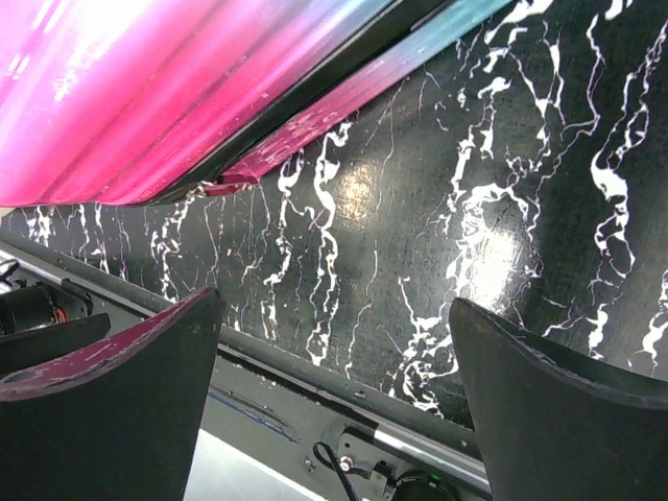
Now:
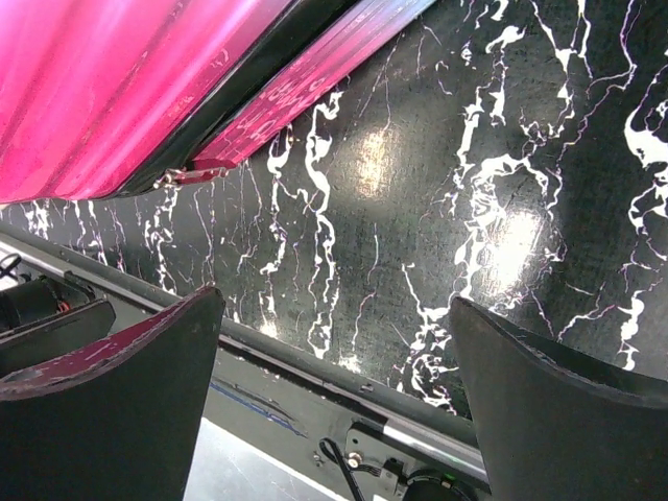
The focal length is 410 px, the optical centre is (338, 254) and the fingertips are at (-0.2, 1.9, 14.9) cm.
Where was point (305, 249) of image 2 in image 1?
[308, 262]
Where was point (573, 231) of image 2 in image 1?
[549, 251]
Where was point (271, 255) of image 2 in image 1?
[276, 266]
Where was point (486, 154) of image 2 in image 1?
[476, 183]
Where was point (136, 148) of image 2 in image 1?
[183, 162]
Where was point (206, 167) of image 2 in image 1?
[231, 181]
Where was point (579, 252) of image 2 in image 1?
[554, 269]
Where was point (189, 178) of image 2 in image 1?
[218, 190]
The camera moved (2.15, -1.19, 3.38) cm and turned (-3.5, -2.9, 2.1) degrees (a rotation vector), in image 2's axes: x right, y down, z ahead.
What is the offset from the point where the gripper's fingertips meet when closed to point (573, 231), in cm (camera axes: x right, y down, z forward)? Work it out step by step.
In image 1: (549, 251)
Lens distortion: small
Corrected for the turn = (549, 251) rotated by (3.5, 2.9, -2.1) degrees = (576, 217)
Disparity in y = 217 - 231 = -14 px
Pixels from centre = 217 - 254 = -37 px
Depth = (focal length × move down - pixels from centre × move ahead) / disparity = (410 × (-1.19) - (-37) × 3.38) / (-14) = (-487.9 - (-125.06)) / (-14) = -362.84 / (-14) = 25.9 cm
Right of the camera ≈ 15.0 cm
Down from the camera ≈ -1.5 cm
From the fingertips = (right, down, depth) - fingertips = (15.0, -1.5, 25.9) - (-0.2, 1.9, 14.9) = (15.2, -3.4, 11.0) cm
Between the fingers? no
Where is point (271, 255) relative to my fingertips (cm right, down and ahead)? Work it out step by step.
In image 1: (276, 266)
Lens distortion: small
Corrected for the turn = (276, 266) rotated by (3.5, 2.9, -2.1) degrees = (297, 243)
Disparity in x = 297 - 271 = 26 px
Pixels from centre = 297 - 338 = -41 px
Depth = (focal length × move right - pixels from centre × move ahead) / disparity = (410 × 2.15 - (-41) × 3.38) / 26 = (881.5 - (-138.58)) / 26 = 1020.08 / 26 = 39.2 cm
Right of the camera = (x - centre x) × depth / focal length = (271 - 338) × 39.2 / 410 = -6.4 cm
Down from the camera = (y - centre y) × depth / focal length = (255 - 254) × 39.2 / 410 = 0.1 cm
From the fingertips = (right, down, depth) - fingertips = (-6.4, 0.1, 39.2) - (-0.2, 1.9, 14.9) = (-6.2, -1.8, 24.3) cm
Between the fingers? no
